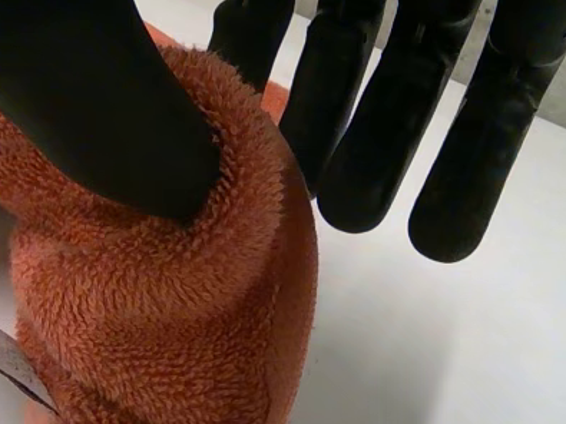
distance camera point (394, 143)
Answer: 4.8 inches
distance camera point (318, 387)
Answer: 7.1 inches
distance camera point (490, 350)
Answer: 8.8 inches
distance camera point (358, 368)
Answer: 7.6 inches
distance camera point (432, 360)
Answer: 8.2 inches
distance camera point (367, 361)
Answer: 7.7 inches
